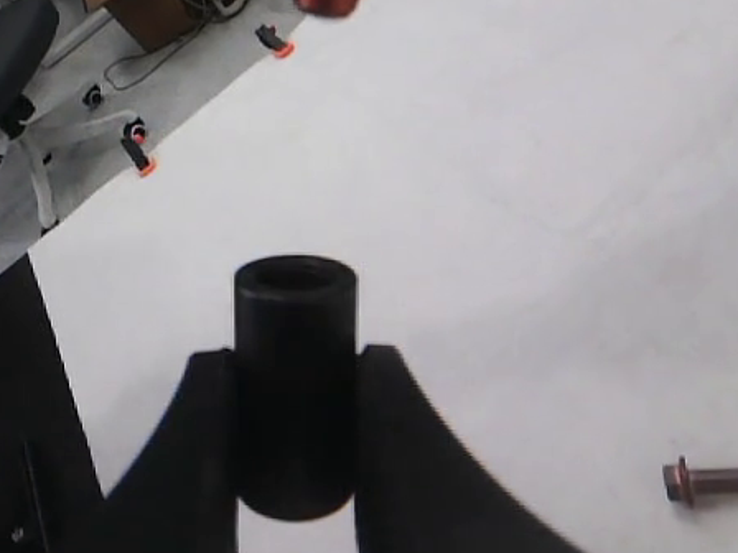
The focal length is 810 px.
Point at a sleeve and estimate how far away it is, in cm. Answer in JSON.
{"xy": [297, 404], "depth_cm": 10.7}
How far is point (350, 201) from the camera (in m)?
0.58
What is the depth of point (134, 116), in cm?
238.9
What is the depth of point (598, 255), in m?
0.44
